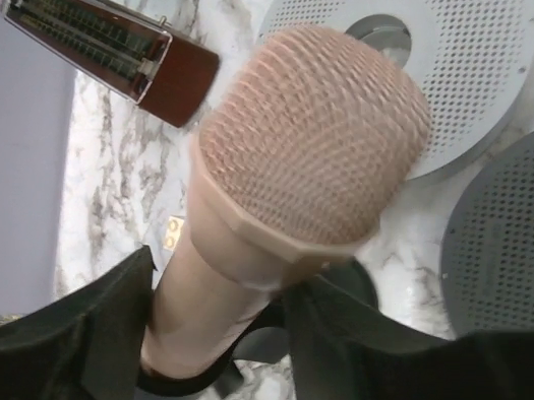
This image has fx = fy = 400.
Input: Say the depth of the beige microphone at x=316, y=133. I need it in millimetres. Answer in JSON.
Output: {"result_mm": 79}
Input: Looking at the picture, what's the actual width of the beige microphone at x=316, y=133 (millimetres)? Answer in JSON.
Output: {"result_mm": 39}
